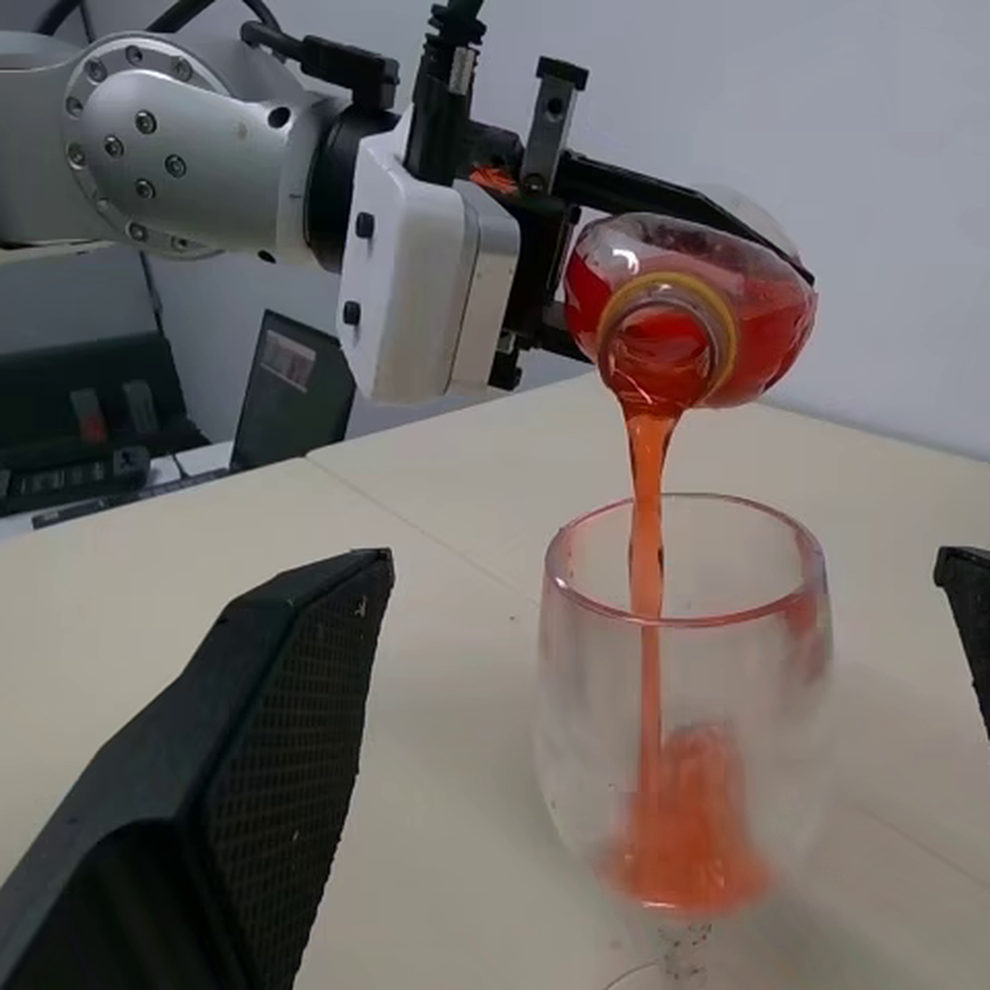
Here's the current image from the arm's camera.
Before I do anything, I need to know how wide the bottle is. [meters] 0.057 meters.
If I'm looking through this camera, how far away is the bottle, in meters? 0.171 meters.
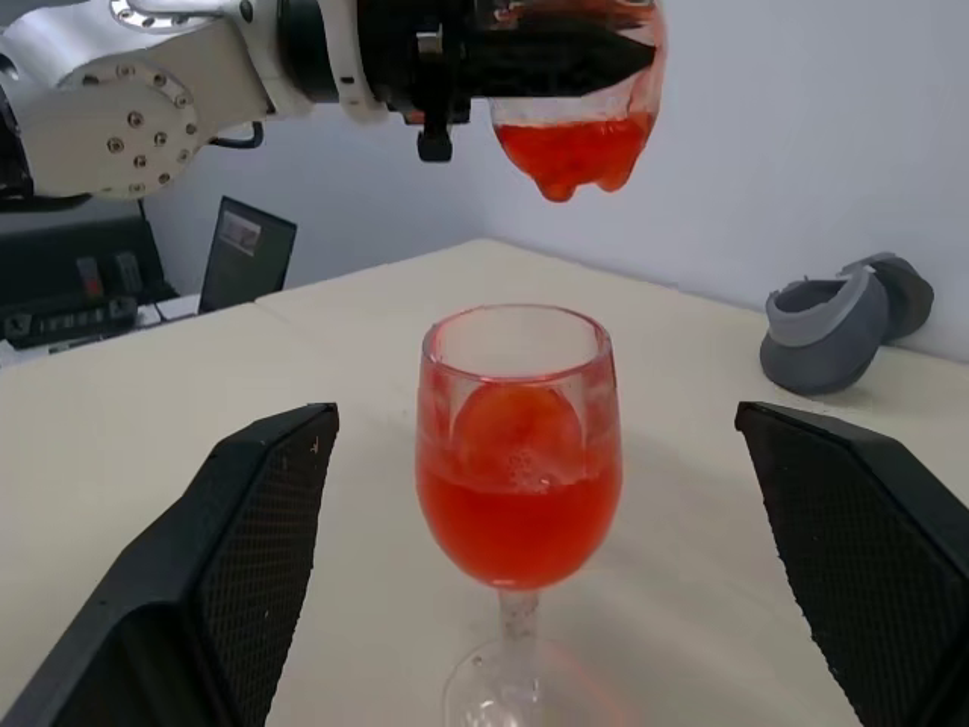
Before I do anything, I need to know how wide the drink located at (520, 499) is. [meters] 0.062 meters.
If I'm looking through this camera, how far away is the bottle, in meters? 0.242 meters.
